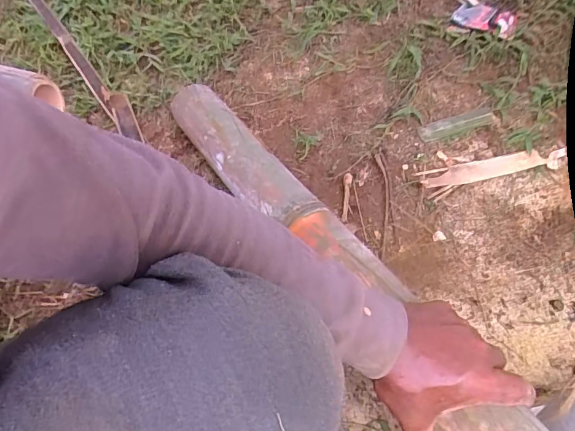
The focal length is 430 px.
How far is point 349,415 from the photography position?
0.526 m

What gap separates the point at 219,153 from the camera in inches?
25.20

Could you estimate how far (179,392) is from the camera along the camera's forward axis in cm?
16.8

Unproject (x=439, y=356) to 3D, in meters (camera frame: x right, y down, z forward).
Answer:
(0.124, 0.115, 0.347)

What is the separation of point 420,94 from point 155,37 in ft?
2.015

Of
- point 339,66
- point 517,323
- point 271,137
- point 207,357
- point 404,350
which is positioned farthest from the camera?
point 339,66

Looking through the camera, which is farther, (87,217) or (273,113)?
(273,113)

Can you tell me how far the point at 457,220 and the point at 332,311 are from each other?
43.4 cm

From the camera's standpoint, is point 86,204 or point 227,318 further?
point 86,204

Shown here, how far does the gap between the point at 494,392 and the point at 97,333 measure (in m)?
0.303

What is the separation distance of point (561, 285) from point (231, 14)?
856 millimetres

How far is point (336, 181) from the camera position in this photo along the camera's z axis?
716mm

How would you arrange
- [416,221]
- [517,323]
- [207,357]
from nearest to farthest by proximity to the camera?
[207,357] → [517,323] → [416,221]

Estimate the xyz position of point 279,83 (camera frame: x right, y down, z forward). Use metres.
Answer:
(-0.017, -0.265, 0.854)

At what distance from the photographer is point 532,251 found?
0.642 metres

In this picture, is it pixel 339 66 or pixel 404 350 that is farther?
pixel 339 66

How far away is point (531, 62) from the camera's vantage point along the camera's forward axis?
851 millimetres

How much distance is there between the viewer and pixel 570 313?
0.587 m

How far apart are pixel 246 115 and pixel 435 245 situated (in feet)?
1.381

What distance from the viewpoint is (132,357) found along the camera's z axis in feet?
0.591

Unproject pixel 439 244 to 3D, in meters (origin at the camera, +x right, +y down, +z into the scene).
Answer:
(0.232, 0.044, 0.651)

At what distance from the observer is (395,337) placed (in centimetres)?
34.1

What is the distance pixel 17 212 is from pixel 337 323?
0.701ft
